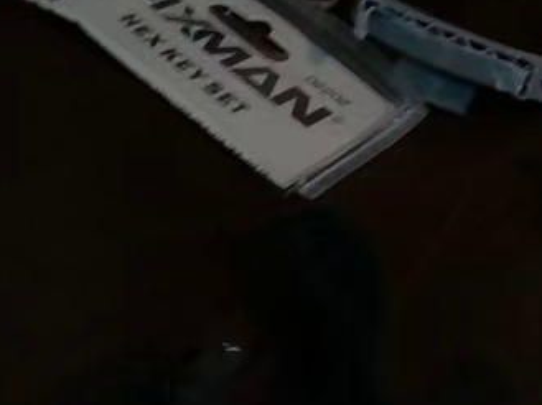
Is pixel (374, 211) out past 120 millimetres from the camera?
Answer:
Yes.
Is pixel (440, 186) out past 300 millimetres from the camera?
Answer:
No.
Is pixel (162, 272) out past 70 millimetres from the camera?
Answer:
Yes.
